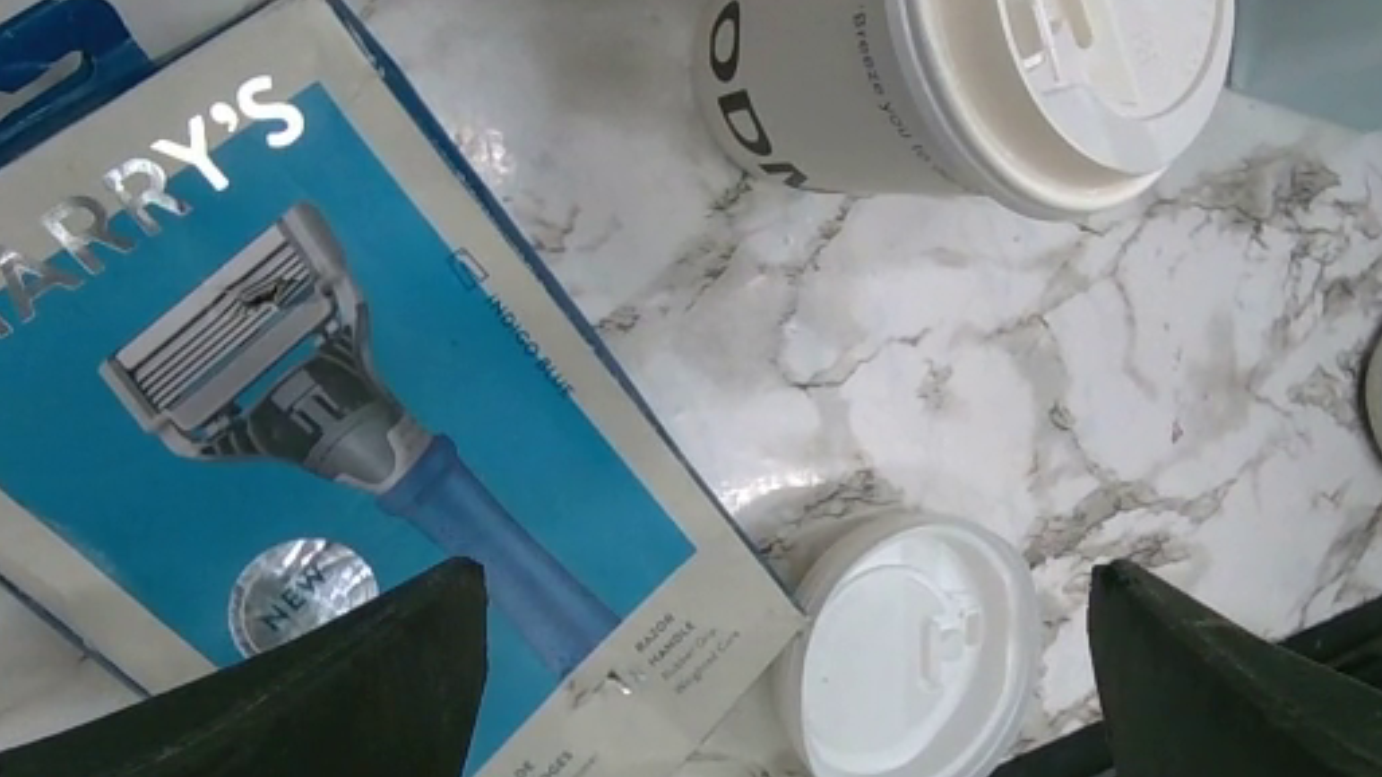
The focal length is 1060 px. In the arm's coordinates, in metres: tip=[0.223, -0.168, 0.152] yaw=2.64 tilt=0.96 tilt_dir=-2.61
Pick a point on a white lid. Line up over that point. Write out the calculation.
White lid: at (907, 684)
Where the gripper would land: (517, 494)
Gap right in the image ≈ 0.124 m
Gap up in the image ≈ -0.071 m
Image right, in the arm's axes = (cos(yaw), sin(yaw)) = (cos(2.64), sin(2.64)) = (-0.877, 0.481)
Image up, in the arm's axes = (-sin(yaw), cos(yaw)) = (-0.481, -0.877)
Move = gap right · image right + gap up · image up = 0.124 · (-0.877, 0.481) + (-0.071) · (-0.481, -0.877) = (-0.075, 0.122) m
Goal = tip + move = (0.223, -0.168) + (-0.075, 0.122) = (0.148, -0.046) m
Length of the move = √((-0.075)² + 0.122²) = 0.143 m
Lined up already (within 0.02 m)? 0.143 ≥ 0.02, so no
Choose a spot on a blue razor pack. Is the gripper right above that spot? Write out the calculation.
Blue razor pack: at (278, 375)
Where the gripper would land: (517, 494)
Gap right in the image ≈ -0.047 m
Gap up in the image ≈ 0.028 m
Image right, in the arm's axes = (cos(yaw), sin(yaw)) = (cos(2.64), sin(2.64)) = (-0.877, 0.481)
Image up, in the arm's axes = (-sin(yaw), cos(yaw)) = (-0.481, -0.877)
Move = gap right · image right + gap up · image up = -0.047 · (-0.877, 0.481) + 0.028 · (-0.481, -0.877) = (0.028, -0.047) m
Goal = tip + move = (0.223, -0.168) + (0.028, -0.047) = (0.251, -0.215) m
Length of the move = √(0.028² + (-0.047)²) = 0.055 m
Lined up (within 0.02 m)? 0.055 ≥ 0.02, so no
